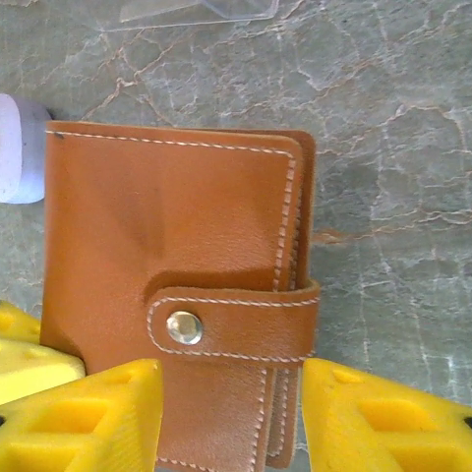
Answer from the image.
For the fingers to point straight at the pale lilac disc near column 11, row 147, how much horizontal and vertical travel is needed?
Left by 117 mm; up by 25 mm
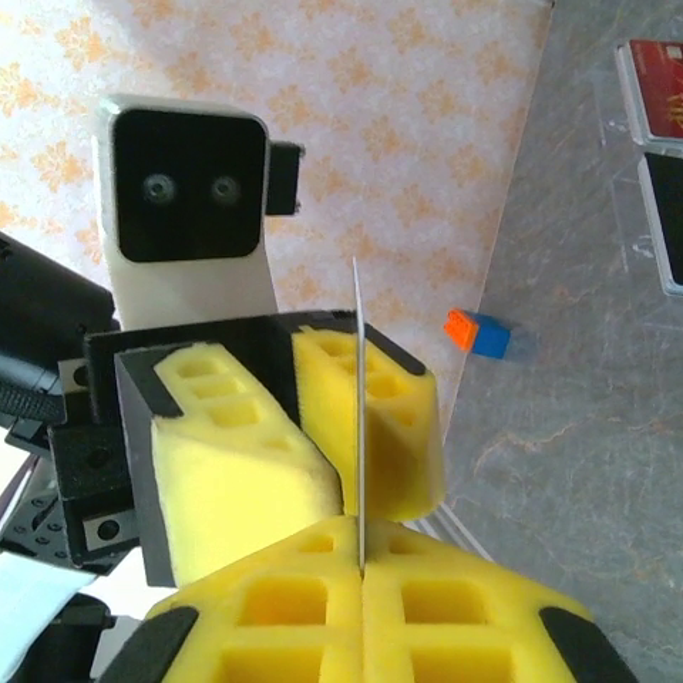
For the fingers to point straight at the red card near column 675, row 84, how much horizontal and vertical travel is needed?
Right by 182 mm; up by 64 mm
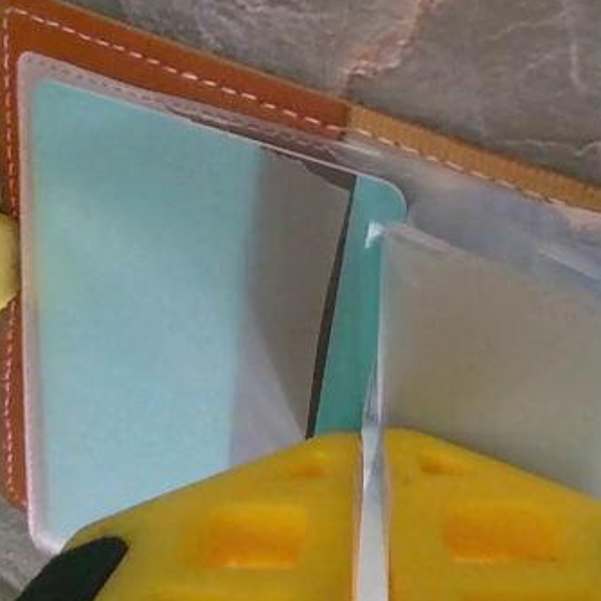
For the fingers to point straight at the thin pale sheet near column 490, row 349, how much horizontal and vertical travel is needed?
Right by 13 mm; up by 23 mm
